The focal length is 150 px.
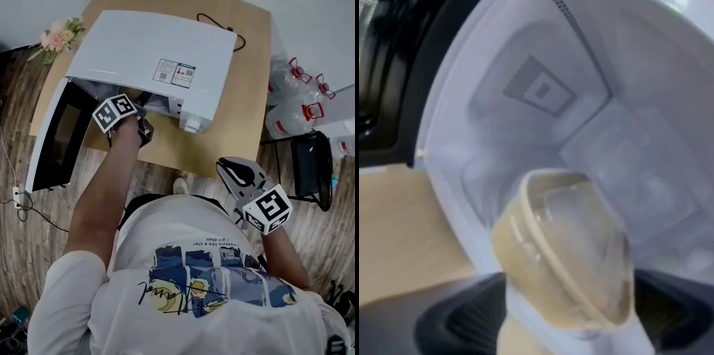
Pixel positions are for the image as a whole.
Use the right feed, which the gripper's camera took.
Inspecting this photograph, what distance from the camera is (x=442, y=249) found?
0.125 meters

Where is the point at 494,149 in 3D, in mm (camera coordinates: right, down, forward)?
(-51, -34, 190)

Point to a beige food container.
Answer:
(565,252)

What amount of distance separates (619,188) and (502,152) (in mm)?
201

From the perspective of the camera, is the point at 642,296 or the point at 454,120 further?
the point at 454,120

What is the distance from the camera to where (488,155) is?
178 millimetres

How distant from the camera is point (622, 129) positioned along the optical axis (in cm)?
24.7

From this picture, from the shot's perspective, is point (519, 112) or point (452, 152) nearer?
point (452, 152)

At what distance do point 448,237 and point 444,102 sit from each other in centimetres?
11.8

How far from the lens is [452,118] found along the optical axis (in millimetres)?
130

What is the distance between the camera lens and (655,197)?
0.198m

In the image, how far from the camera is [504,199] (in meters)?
0.152

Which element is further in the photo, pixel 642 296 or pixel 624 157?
pixel 624 157

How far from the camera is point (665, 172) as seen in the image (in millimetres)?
192

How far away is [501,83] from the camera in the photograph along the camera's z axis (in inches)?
5.65

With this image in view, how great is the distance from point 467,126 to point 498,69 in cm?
6.0

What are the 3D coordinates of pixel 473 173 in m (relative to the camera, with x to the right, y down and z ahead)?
(-0.062, -0.004, 0.149)

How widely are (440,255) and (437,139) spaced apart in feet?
0.337
